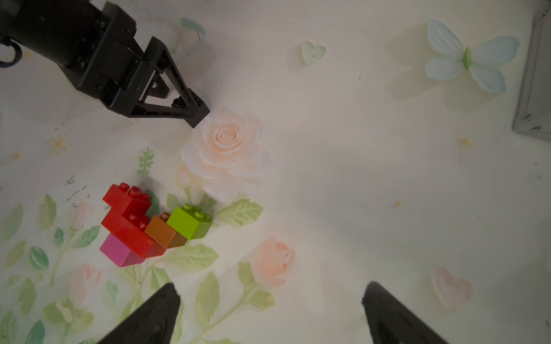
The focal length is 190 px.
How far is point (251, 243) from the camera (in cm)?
21.9
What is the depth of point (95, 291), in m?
0.226
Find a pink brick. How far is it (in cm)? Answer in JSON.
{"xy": [113, 248], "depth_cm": 20.3}
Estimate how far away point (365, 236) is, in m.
0.207
